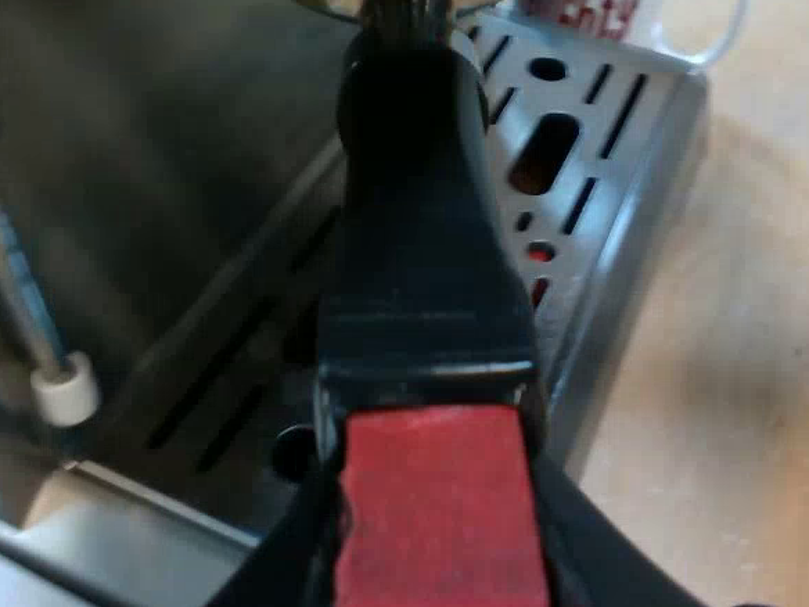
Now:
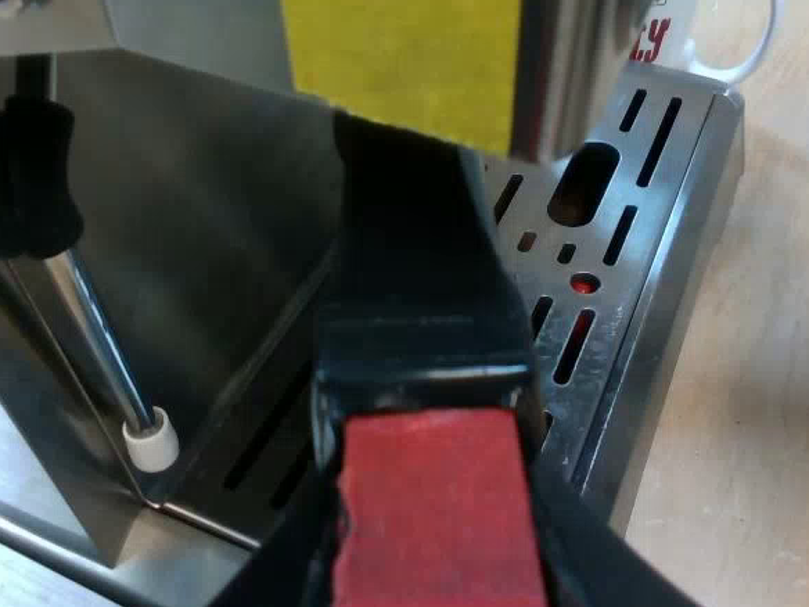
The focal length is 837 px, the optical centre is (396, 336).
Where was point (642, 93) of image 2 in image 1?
[607, 68]
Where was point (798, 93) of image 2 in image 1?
[762, 82]
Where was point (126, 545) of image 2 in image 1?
[36, 507]
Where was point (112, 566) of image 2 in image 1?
[21, 529]
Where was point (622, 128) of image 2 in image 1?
[586, 100]
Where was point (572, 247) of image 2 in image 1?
[529, 215]
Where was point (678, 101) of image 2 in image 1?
[643, 78]
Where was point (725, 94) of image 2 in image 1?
[691, 74]
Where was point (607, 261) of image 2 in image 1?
[565, 231]
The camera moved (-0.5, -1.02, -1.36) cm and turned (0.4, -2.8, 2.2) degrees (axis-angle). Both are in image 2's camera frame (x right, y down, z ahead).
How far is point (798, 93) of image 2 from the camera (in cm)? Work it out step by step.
In image 1: (762, 82)
Lens distortion: small
With the camera's turn undone = (762, 82) rotated by (-0.4, 2.8, -2.2) degrees = (801, 68)
Shift in y = 68 - 93 = -25 px
Pixels from centre = 68 - 336 = -268 px
Depth = (focal length · move down - pixels from centre · move ahead) / shift = (837 · (-1.02) - (-268) · (-1.36)) / (-25) = (-853.74 - 364.48) / (-25) = -1218.22 / (-25) = 48.7 cm
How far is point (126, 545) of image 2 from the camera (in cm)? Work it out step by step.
In image 1: (36, 507)
Lens distortion: small
With the camera's turn undone = (36, 507) rotated by (-0.4, 2.8, -2.2) degrees = (90, 522)
Shift in x = 90 - 126 = -36 px
Pixels from centre = 90 - 396 = -306 px
Depth = (focal length · move right - pixels from centre · move ahead) / shift = (837 · (-0.5) - (-306) · (-1.36)) / (-36) = (-418.5 - 416.16) / (-36) = -834.66 / (-36) = 23.2 cm
